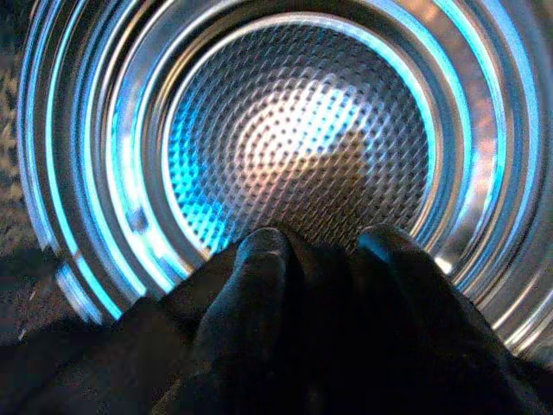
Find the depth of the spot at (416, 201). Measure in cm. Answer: 39 centimeters.
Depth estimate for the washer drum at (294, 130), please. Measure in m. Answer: 0.41 meters.
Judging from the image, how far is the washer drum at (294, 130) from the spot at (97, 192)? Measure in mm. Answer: 255 millimeters.
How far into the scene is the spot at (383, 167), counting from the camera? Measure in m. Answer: 0.39 meters.
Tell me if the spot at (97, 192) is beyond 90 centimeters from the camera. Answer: No.
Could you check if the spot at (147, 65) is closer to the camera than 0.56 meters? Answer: Yes.
